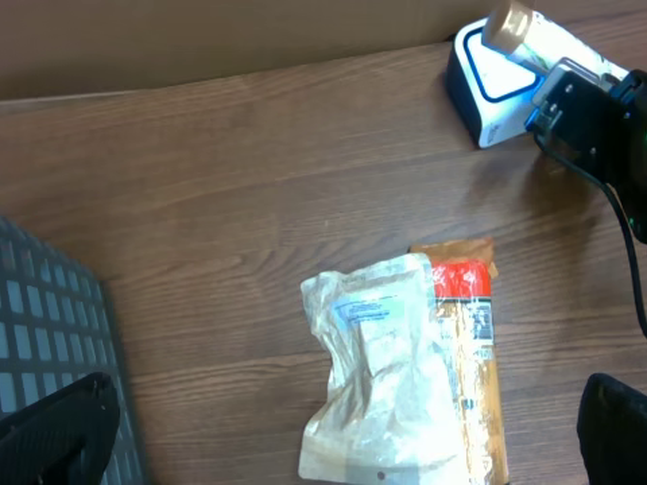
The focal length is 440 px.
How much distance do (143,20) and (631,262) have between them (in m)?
0.609

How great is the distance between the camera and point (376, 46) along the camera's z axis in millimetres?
589

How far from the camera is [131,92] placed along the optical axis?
0.640 metres

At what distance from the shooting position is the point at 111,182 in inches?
22.72

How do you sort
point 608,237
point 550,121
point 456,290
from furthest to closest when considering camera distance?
point 608,237
point 456,290
point 550,121

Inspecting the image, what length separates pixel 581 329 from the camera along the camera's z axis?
46.7 centimetres

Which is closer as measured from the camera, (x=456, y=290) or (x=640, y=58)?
(x=456, y=290)

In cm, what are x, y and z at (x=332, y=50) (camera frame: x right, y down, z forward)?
(1.3, -26.1, 59.4)

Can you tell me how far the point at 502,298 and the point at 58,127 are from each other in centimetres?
61.7

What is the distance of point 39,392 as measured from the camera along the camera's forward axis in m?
0.331

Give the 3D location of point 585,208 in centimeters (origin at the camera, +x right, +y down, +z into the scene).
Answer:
(31.2, -4.1, 50.4)

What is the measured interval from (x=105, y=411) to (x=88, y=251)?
0.526 metres

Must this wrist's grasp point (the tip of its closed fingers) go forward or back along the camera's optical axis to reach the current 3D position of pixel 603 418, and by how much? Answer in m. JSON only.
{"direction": "back", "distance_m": 0.017}

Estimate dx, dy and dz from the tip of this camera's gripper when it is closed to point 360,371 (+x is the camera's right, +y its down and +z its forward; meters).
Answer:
(0.036, 0.101, 0.364)

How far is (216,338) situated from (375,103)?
0.355 metres

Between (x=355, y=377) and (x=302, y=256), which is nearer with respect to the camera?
(x=355, y=377)

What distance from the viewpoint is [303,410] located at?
1.561 ft

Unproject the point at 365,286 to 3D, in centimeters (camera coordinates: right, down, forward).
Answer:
(4.8, 4.9, 49.2)

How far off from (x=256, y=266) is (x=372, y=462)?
9.78 inches

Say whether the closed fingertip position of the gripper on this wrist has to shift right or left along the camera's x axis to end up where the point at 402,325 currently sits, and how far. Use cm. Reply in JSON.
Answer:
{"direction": "right", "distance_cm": 7.9}

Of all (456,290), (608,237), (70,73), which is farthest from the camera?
(70,73)

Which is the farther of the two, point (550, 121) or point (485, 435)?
point (485, 435)

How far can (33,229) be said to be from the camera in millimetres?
570

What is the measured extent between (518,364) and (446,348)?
0.090 m

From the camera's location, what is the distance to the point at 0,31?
54.3 centimetres

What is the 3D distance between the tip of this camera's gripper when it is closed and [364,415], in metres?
0.367

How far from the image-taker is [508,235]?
1.654 ft
